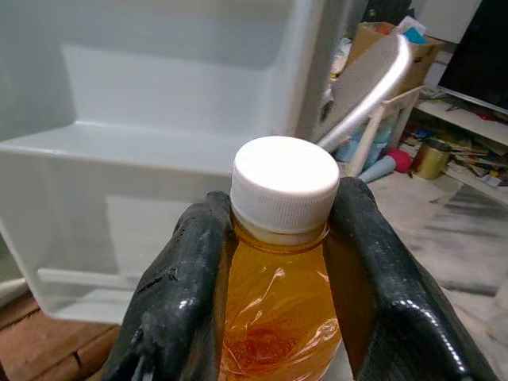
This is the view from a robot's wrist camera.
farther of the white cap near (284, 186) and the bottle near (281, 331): bottle
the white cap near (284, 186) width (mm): 26
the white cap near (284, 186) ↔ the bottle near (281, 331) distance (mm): 58
